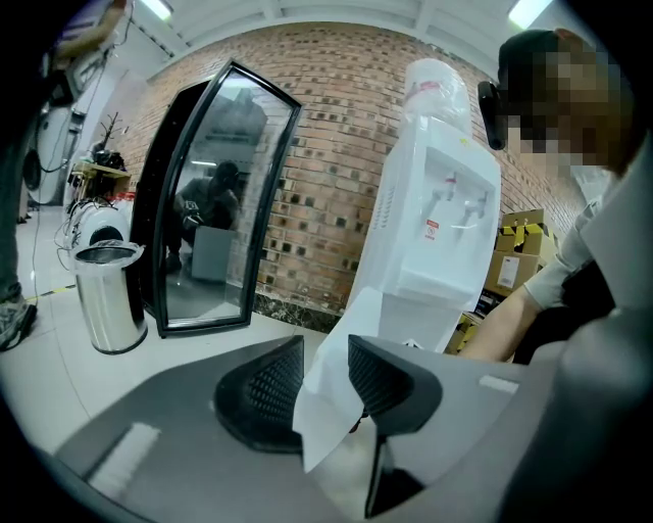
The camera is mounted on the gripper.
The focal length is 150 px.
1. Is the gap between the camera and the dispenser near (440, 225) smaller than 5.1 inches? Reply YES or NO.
NO.
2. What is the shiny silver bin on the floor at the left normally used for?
Holding rubbish
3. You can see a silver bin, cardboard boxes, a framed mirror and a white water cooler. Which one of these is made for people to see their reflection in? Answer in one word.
Mirror
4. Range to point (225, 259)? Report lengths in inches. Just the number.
21.2
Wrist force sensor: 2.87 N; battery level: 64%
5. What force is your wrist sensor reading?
2.87 N
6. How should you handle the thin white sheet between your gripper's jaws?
Gently, without creasing or tearing it
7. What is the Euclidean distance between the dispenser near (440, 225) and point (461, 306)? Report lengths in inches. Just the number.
8.5
